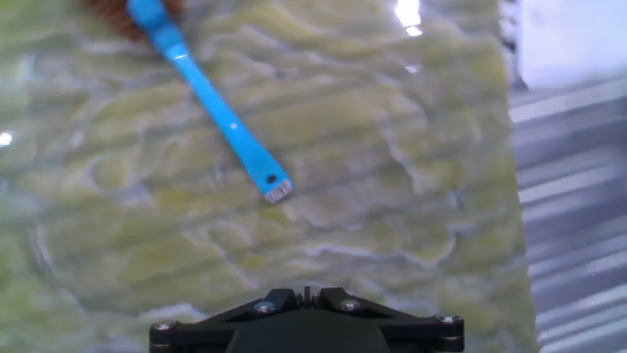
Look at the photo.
<question>Depth reading at the point at 370,298 (cm)?</question>
<answer>I'd say 41.5 cm.</answer>
<question>Give the depth of the point at 8,116 relative to the camera. In cm, please.</question>
<answer>33.7 cm.</answer>
<question>Assess if the point at 171,106 is at a larger distance from the camera than the point at 582,154. Write 1 for yes and 0 for no.</question>
<answer>0</answer>
<question>How far does the camera sit from the point at 118,258 (cm)?</question>
<answer>Somewhere near 37.4 cm.</answer>
<question>How far apart, point to point, are the point at 238,63 and the point at 8,116 (cm)?</question>
<answer>approx 17.8 cm</answer>
<question>Give me the range from the camera to the point at 238,63. In cm, please.</question>
<answer>The depth is 34.9 cm.</answer>
<question>How far is the point at 284,109 from where the picture was taken (cm)?</question>
<answer>Maybe 36.3 cm.</answer>
